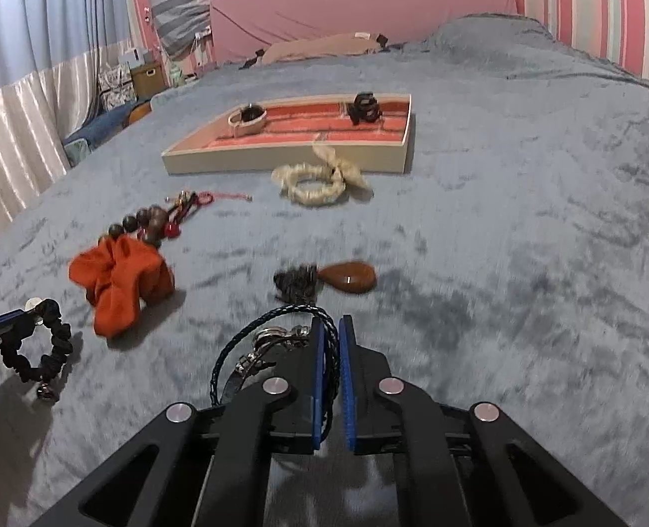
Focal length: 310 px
Please give distance of point (225, 274) from point (112, 229). I need it in metres. Roughly is fine. Format: JSON
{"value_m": 0.18}
Which is at a greater distance from the camera, point (410, 227) or point (208, 91)? Format: JSON
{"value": "point (208, 91)"}
Estimate depth: point (381, 484). I need it in metres. Roughly is fine. Format: JSON
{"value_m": 0.11}
Of point (270, 283) and point (112, 229), which has the smaller depth? Format: JSON
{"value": "point (270, 283)"}
how far away is point (225, 274) from the camera in this shot
I need it in metres. Roughly is fine. Format: JSON
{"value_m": 0.22}
Depth to point (214, 197), please. I need it in metres. Roughly is fine. Format: JSON
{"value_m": 0.32}
